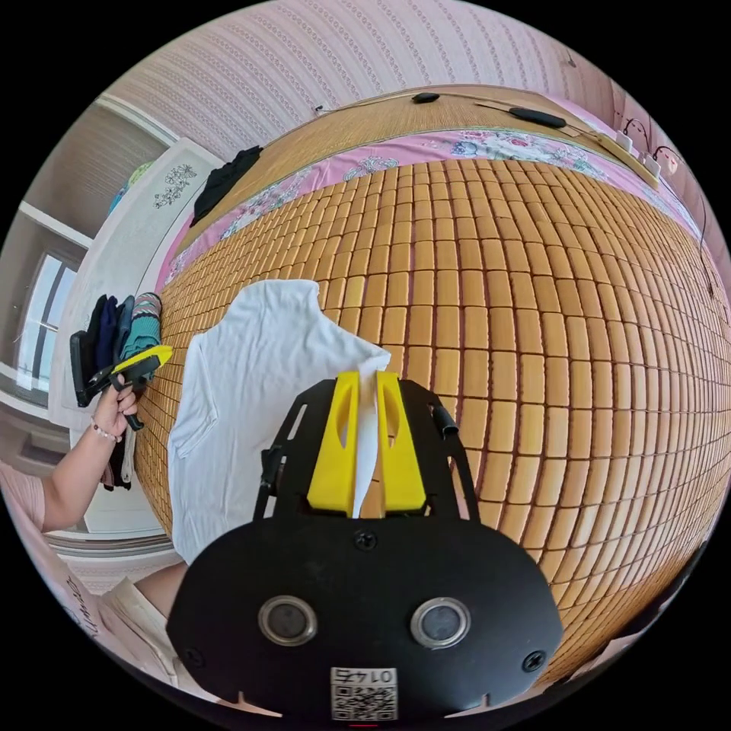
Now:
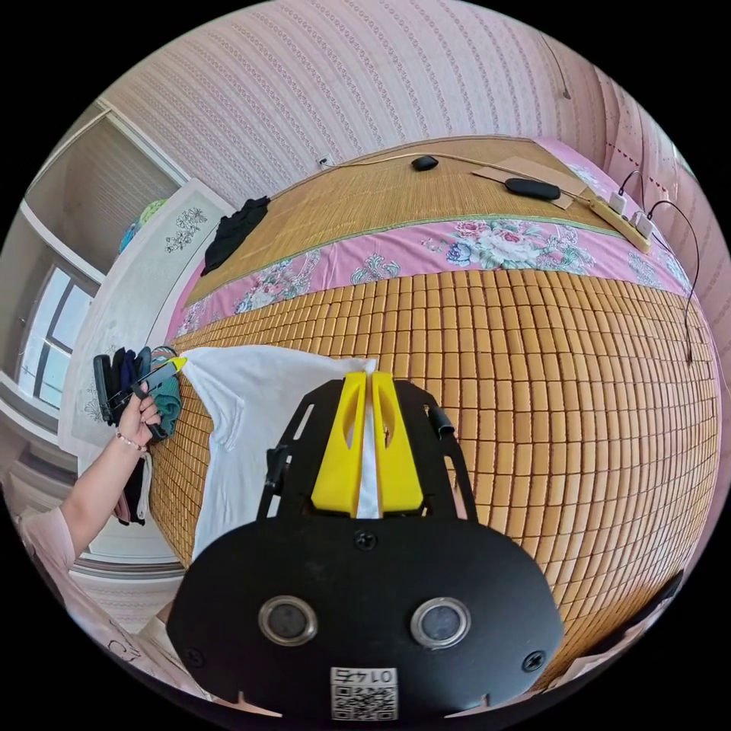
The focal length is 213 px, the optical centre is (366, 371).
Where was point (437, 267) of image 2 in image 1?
[440, 158]
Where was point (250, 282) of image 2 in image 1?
[237, 211]
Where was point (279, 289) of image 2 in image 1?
[266, 206]
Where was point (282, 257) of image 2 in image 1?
[271, 183]
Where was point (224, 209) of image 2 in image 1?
[214, 163]
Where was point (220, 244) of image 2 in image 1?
[210, 192]
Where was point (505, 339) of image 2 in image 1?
[527, 210]
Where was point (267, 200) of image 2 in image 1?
[259, 149]
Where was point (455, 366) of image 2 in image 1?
[471, 229]
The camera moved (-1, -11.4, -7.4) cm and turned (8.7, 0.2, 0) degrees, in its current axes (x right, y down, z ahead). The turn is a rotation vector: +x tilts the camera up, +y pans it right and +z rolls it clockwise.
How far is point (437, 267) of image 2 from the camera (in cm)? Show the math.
Match in image 1: (440, 158)
Lens distortion: too large to triangulate
Depth by eye ~ 34.6 cm
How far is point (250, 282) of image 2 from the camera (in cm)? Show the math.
Match in image 1: (237, 211)
Lens distortion: too large to triangulate
Depth by eye ~ 61.3 cm
